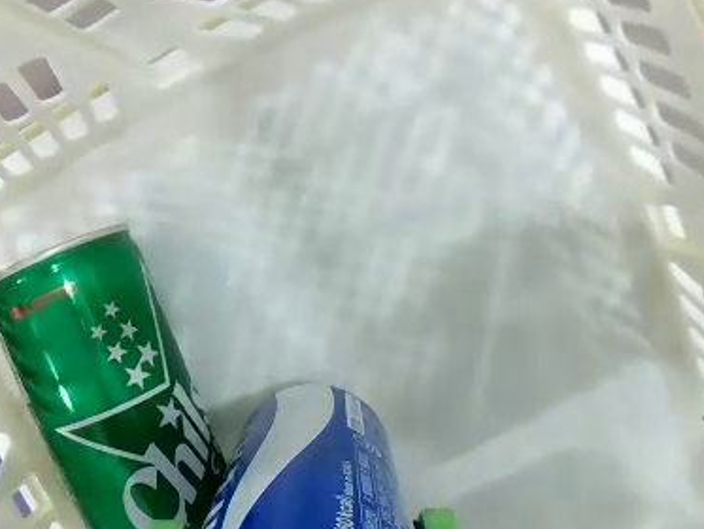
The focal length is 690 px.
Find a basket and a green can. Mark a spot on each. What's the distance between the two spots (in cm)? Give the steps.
Basket: at (542, 174), depth ~ 20.7 cm
Green can: at (89, 344), depth ~ 18.6 cm
Difference across the image ~ 14.8 cm
Depth difference = 20.7 - 18.6 = 2.1 cm
Distance = sqrt(difference across the image**2 + depth difference**2) = sqrt(14.8**2 + 2.1**2) = 14.9 cm
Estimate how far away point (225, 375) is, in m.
0.237
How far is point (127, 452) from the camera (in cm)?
19.3
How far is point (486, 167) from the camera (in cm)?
20.8
